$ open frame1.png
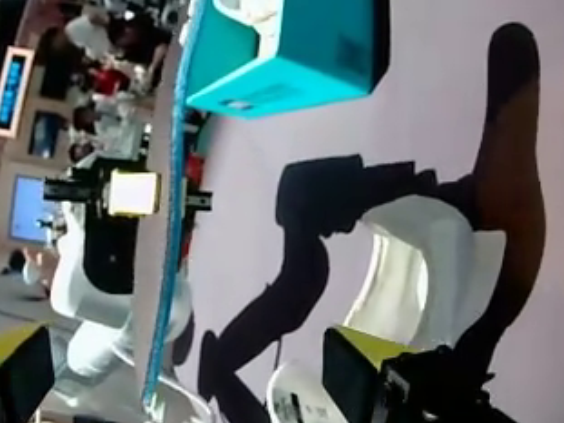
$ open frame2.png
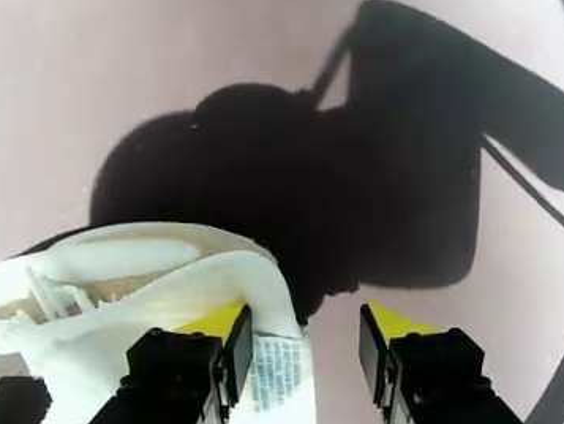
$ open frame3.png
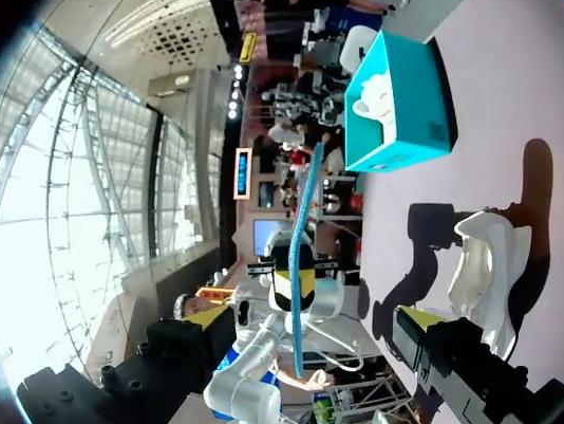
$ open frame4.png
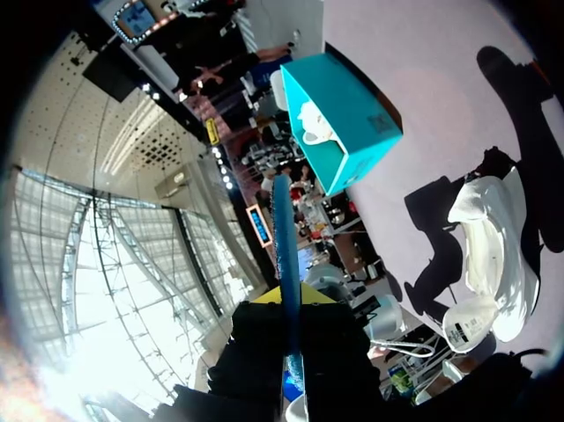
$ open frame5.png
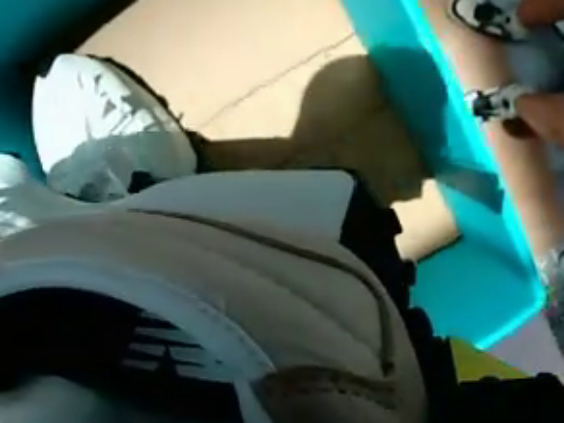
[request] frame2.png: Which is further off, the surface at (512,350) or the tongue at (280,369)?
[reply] The surface at (512,350).
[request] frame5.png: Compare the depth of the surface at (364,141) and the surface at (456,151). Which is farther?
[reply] The surface at (364,141).
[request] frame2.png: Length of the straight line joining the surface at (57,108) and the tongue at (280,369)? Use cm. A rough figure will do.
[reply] 16 centimeters.
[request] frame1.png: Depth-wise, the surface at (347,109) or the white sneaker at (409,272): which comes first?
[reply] The white sneaker at (409,272).
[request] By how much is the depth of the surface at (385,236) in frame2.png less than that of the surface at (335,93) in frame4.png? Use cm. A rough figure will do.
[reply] 15 centimeters.
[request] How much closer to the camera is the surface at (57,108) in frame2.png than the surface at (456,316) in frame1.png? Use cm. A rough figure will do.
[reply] 13 centimeters.
